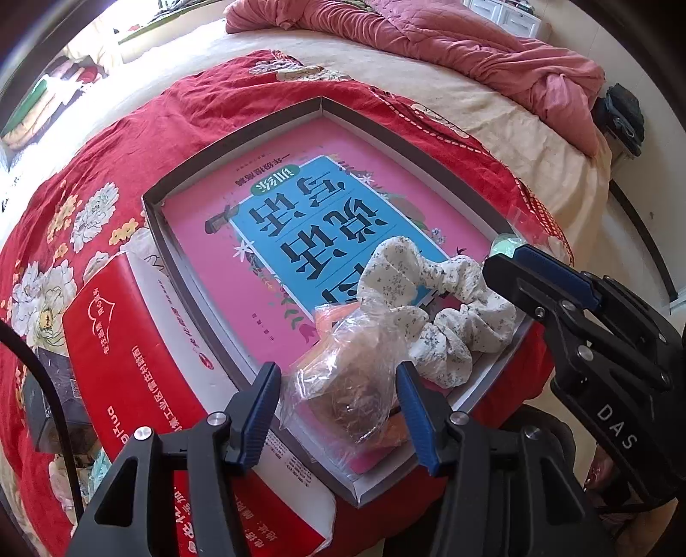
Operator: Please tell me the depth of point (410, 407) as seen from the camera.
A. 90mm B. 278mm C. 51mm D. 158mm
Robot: A
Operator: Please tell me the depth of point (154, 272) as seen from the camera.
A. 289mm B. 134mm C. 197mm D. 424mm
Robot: B
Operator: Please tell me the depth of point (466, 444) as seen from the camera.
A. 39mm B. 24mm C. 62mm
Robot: C
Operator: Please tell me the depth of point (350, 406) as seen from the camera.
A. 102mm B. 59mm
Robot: A
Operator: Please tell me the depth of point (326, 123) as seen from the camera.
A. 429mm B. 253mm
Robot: B
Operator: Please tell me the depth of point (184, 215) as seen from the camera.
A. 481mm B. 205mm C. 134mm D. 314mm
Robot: B
